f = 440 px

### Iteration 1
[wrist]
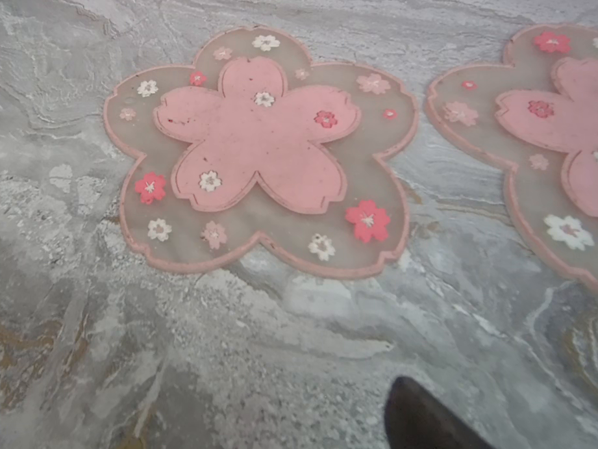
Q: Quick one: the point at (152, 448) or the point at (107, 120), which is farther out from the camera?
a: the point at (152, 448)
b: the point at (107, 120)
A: b

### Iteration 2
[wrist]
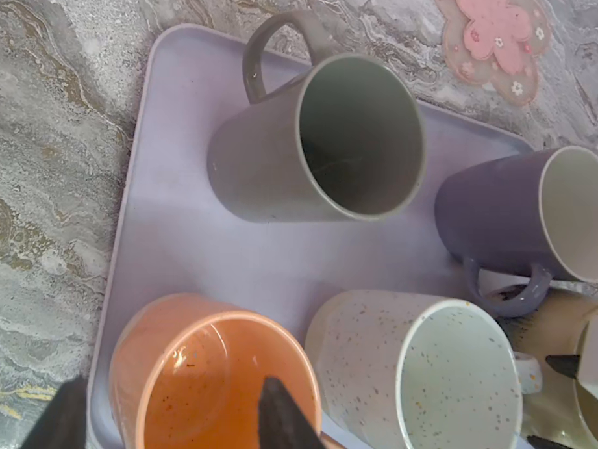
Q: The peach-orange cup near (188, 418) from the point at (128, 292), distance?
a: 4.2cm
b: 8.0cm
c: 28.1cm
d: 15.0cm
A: b
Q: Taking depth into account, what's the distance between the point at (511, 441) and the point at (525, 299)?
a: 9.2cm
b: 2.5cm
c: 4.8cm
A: a
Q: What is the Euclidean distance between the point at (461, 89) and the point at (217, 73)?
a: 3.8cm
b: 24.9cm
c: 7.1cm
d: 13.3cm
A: b
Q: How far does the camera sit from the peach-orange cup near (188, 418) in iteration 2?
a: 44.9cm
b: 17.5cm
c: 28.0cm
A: c
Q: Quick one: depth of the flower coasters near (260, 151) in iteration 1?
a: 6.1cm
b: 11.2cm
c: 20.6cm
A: c

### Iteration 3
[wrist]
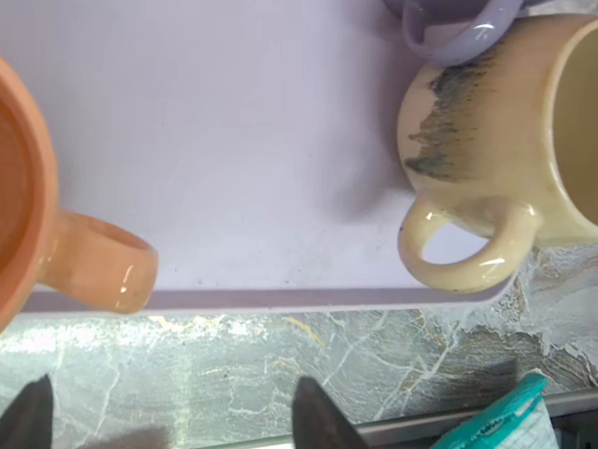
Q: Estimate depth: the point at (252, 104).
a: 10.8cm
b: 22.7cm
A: b
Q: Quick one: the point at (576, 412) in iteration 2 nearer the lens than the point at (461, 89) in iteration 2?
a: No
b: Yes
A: b
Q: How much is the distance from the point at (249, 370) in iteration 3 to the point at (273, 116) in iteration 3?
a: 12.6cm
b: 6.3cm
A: a
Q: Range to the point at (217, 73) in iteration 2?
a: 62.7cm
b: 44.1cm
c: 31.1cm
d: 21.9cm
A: c
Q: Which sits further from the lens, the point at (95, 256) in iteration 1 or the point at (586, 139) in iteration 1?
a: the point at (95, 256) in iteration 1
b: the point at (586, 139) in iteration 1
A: b
